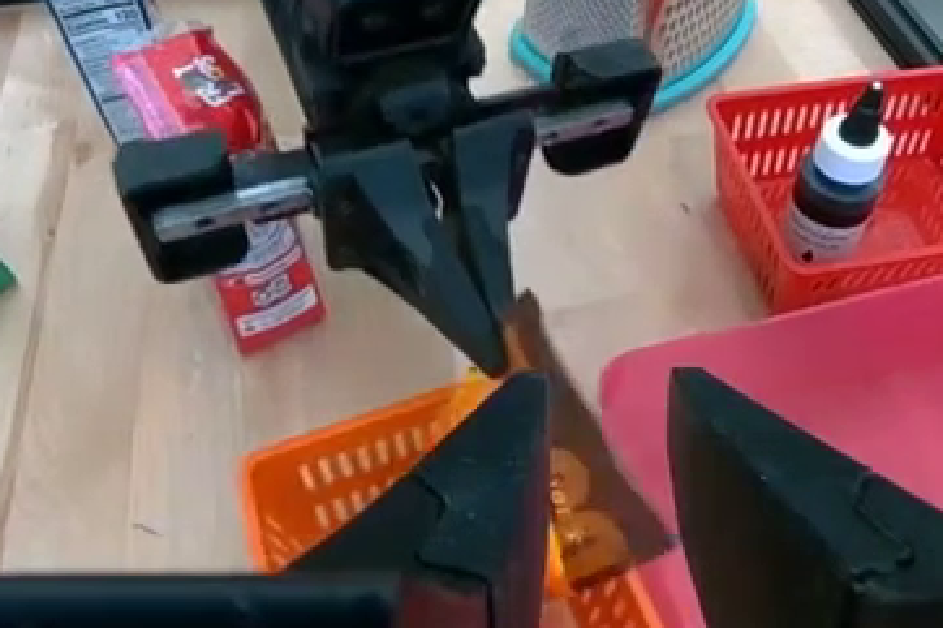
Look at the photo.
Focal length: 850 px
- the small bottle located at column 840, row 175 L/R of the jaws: right
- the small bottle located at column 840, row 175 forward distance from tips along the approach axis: 232mm
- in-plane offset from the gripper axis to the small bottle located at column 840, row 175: right: 116mm, then down: 33mm
